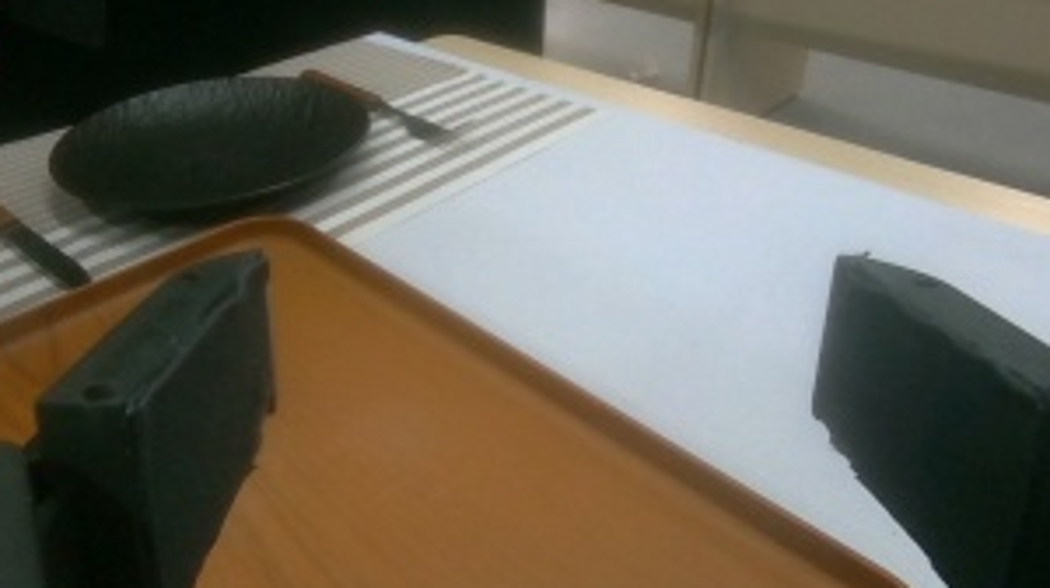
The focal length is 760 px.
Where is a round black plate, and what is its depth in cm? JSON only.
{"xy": [215, 145], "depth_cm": 54.0}
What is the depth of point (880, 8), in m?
1.046
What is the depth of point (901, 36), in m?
1.044
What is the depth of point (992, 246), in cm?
41.7
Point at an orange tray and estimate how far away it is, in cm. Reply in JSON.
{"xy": [474, 523], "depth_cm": 27.1}
